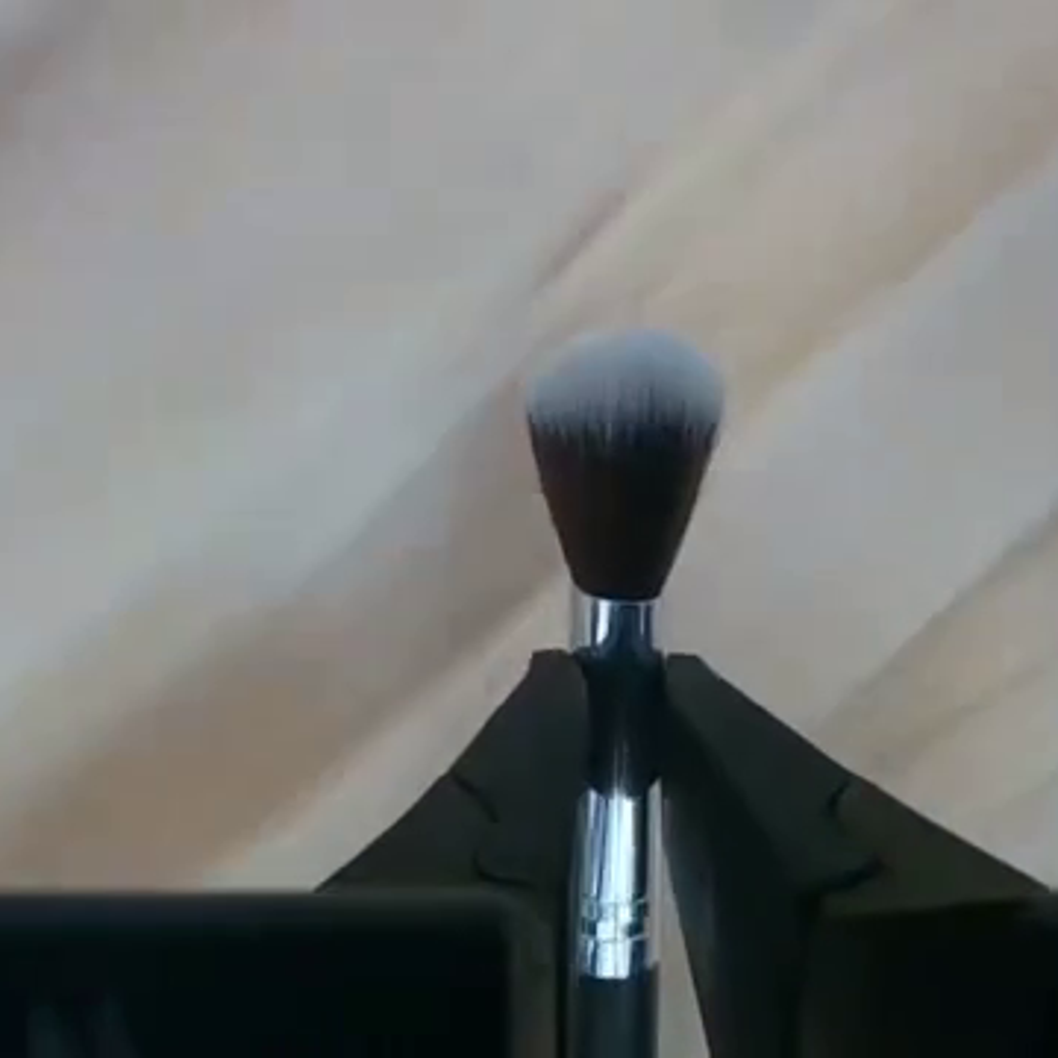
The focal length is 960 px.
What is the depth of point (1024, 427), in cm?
15.7
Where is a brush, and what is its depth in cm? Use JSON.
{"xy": [627, 401], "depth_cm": 9.2}
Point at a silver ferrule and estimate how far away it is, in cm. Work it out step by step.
Position in the image: (612, 944)
Endpoints: (615, 794), (615, 977)
Size in pixels = 977 - 794 = 183 px
Physical size ≈ 1.9 cm
Depth = focal length * physical size / size in pixels = 960 * 1.9 / 183 = 10.0 cm
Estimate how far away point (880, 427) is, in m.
0.157
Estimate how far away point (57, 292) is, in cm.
15.8
